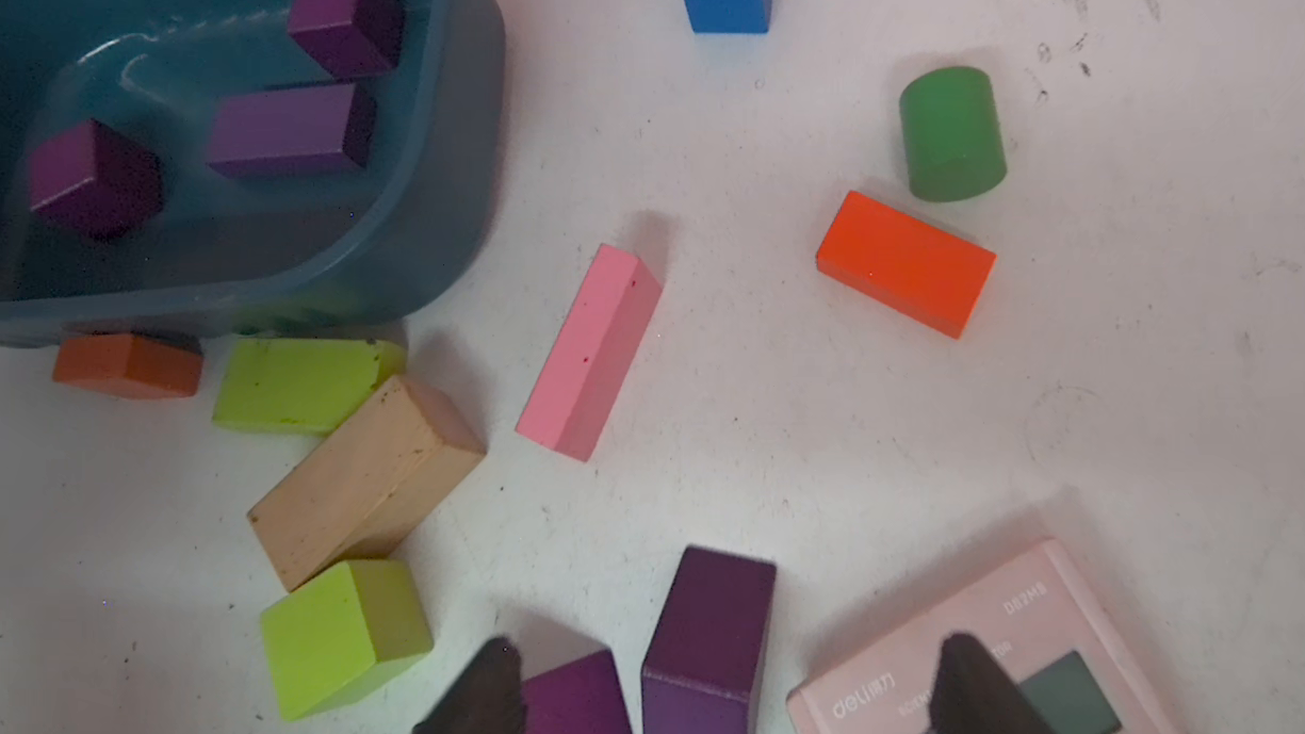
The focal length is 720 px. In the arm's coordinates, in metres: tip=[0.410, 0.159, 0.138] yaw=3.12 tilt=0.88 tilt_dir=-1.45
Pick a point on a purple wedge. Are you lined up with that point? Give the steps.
Purple wedge: pixel (570, 722)
Going straight down, the gripper lands at: (797, 636)
Offset right in the picture ≈ -0.063 m
Offset up in the picture ≈ -0.021 m
Picture right, in the arm's axes = (cos(yaw), sin(yaw)) = (cos(3.12), sin(3.12)) = (-1.000, 0.022)
Picture up, in the arm's axes = (-sin(yaw), cos(yaw)) = (-0.022, -1.000)
Move = offset right * picture right + offset up * picture up = -0.063 * (-1.000, 0.022) + (-0.021) * (-0.022, -1.000) = (0.063, 0.020) m
New position = tip + move = (0.410, 0.159) + (0.063, 0.020) = (0.473, 0.179) m
Distance to move = sqrt(0.063^2 + 0.020^2) = 0.066 m
Lined up (within 0.02 m)? 0.066 >= 0.02, so no
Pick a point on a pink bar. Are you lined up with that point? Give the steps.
Pink bar: pixel (591, 353)
Going straight down, the gripper lands at: (797, 636)
Offset right in the picture ≈ -0.058 m
Offset up in the picture ≈ 0.073 m
Picture right, in the arm's axes = (cos(yaw), sin(yaw)) = (cos(3.12), sin(3.12)) = (-1.000, 0.022)
Picture up, in the arm's axes = (-sin(yaw), cos(yaw)) = (-0.022, -1.000)
Move = offset right * picture right + offset up * picture up = -0.058 * (-1.000, 0.022) + 0.073 * (-0.022, -1.000) = (0.056, -0.074) m
New position = tip + move = (0.410, 0.159) + (0.056, -0.074) = (0.466, 0.085) m
Distance to move = sqrt(0.056^2 + (-0.074)^2) = 0.093 m
Lined up (within 0.02 m)? 0.093 >= 0.02, so no
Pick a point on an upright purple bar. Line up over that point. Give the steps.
Upright purple bar: pixel (708, 672)
Going straight down, the gripper lands at: (797, 636)
Offset right in the picture ≈ -0.021 m
Offset up in the picture ≈ -0.007 m
Picture right, in the arm's axes = (cos(yaw), sin(yaw)) = (cos(3.12), sin(3.12)) = (-1.000, 0.022)
Picture up, in the arm's axes = (-sin(yaw), cos(yaw)) = (-0.022, -1.000)
Move = offset right * picture right + offset up * picture up = -0.021 * (-1.000, 0.022) + (-0.007) * (-0.022, -1.000) = (0.021, 0.007) m
New position = tip + move = (0.410, 0.159) + (0.021, 0.007) = (0.431, 0.166) m
Distance to move = sqrt(0.021^2 + 0.007^2) = 0.022 m
Lined up already (within 0.02 m)? 0.022 >= 0.02, so no
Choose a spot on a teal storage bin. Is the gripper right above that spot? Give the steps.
Teal storage bin: pixel (467, 108)
Going straight down, the gripper lands at: (797, 636)
Offset right in the picture ≈ -0.104 m
Offset up in the picture ≈ 0.152 m
Picture right, in the arm's axes = (cos(yaw), sin(yaw)) = (cos(3.12), sin(3.12)) = (-1.000, 0.022)
Picture up, in the arm's axes = (-sin(yaw), cos(yaw)) = (-0.022, -1.000)
Move = offset right * picture right + offset up * picture up = -0.104 * (-1.000, 0.022) + 0.152 * (-0.022, -1.000) = (0.101, -0.154) m
New position = tip + move = (0.410, 0.159) + (0.101, -0.154) = (0.511, 0.005) m
Distance to move = sqrt(0.101^2 + (-0.154)^2) = 0.184 m
Lined up (within 0.02 m)? 0.184 >= 0.02, so no
